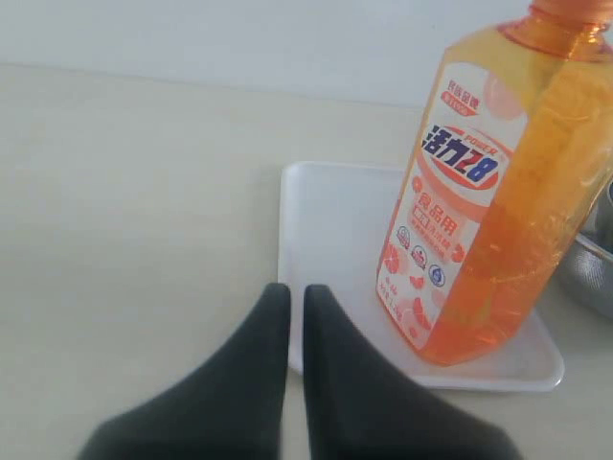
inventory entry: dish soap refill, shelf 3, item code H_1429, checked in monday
1. The spot at 510,290 and the spot at 213,154: which of them is farther from the lens?
The spot at 213,154.
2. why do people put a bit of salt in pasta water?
it seasons the pasta while it cooks so it tastes better.
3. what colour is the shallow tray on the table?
white
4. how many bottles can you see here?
there's just one bottle.
5. Tell me which of the spot at 150,368 and the bottle at 497,192 sits nearer to the lens.
The bottle at 497,192.
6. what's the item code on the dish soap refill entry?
H_1429
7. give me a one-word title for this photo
detergent
